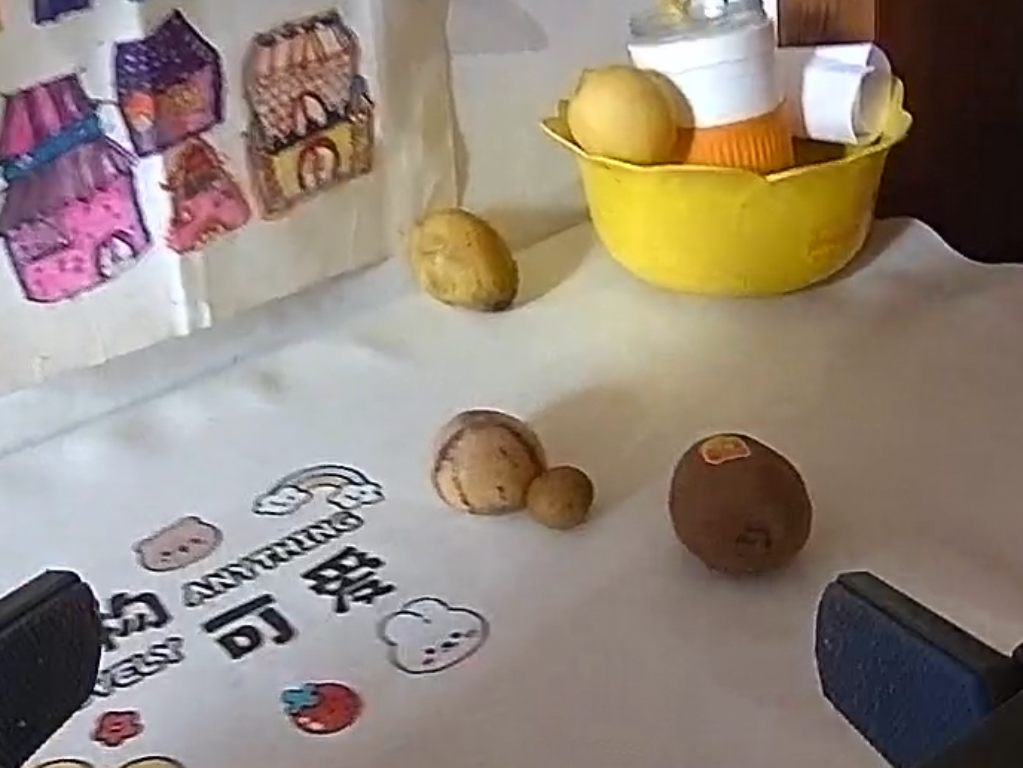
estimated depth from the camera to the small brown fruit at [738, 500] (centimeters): 41.8
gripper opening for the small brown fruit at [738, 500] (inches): 2.4
